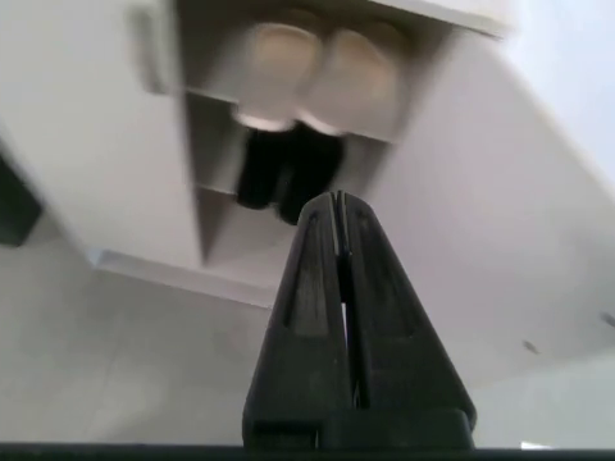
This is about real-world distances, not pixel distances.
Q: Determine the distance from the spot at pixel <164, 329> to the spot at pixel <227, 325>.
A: 5.8 inches.
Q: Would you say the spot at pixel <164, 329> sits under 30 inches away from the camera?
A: Nope.
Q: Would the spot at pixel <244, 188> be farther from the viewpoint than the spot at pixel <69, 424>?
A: Nope.
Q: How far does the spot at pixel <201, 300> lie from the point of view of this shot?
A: 40.7 inches.
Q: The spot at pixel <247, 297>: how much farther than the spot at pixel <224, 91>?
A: 19.6 inches.
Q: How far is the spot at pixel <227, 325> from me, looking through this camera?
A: 39.9 inches.
